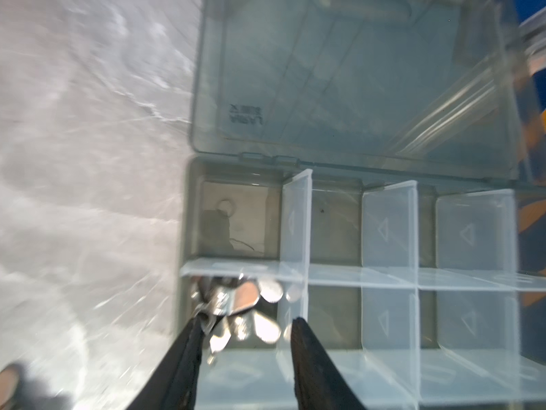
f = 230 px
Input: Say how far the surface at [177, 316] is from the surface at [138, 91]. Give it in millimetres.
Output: approximately 172 millimetres
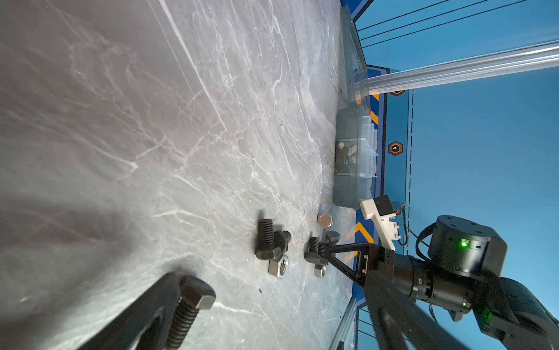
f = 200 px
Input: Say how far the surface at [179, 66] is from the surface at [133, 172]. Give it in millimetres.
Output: approximately 66 millimetres
